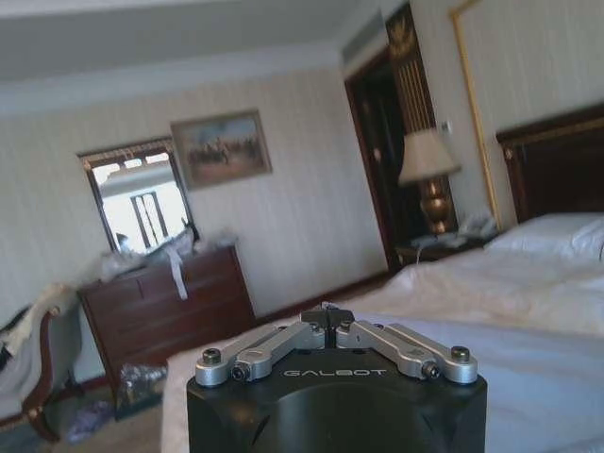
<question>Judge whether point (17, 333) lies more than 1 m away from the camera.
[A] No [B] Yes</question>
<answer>B</answer>
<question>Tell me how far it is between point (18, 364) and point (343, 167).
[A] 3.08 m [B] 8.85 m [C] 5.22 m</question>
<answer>A</answer>
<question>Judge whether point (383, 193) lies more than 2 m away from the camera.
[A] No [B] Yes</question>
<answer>B</answer>
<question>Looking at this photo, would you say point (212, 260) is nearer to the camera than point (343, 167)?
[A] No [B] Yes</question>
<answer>B</answer>
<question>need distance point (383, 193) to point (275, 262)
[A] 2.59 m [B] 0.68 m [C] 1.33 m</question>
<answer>C</answer>
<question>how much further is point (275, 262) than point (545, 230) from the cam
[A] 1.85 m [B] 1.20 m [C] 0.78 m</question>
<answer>A</answer>
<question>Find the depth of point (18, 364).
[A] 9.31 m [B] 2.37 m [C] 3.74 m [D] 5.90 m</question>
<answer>B</answer>
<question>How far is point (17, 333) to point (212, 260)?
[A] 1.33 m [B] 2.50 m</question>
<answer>A</answer>
